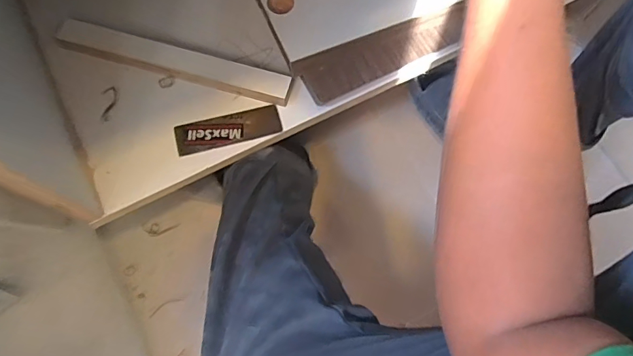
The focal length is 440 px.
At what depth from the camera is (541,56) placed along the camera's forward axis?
0.229 meters

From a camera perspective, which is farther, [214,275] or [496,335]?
[214,275]

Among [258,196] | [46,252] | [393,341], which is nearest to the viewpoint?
[393,341]

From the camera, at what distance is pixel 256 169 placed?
0.553m

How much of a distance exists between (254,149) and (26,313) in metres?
0.400

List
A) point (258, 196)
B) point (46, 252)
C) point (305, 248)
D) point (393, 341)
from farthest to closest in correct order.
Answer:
point (46, 252), point (258, 196), point (305, 248), point (393, 341)

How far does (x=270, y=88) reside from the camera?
553 mm

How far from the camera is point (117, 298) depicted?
0.618 m

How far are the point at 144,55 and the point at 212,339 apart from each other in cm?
36.8

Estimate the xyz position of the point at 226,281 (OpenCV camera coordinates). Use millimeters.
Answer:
(-90, 103, 436)

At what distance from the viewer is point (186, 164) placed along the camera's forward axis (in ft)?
1.784

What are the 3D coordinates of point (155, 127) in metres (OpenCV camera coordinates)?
(-0.206, -0.064, 0.561)

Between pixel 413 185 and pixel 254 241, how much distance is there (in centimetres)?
31.0

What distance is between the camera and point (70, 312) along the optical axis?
60.6 centimetres

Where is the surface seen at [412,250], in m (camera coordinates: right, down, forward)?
(0.140, 0.106, 0.638)

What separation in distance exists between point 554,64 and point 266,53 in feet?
1.387

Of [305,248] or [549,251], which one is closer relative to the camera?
[549,251]

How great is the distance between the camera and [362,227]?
64.9 cm

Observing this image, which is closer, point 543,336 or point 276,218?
point 543,336

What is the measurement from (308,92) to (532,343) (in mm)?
427

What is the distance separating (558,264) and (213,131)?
1.416ft

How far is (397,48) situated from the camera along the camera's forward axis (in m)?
0.577

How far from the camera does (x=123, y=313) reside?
612mm
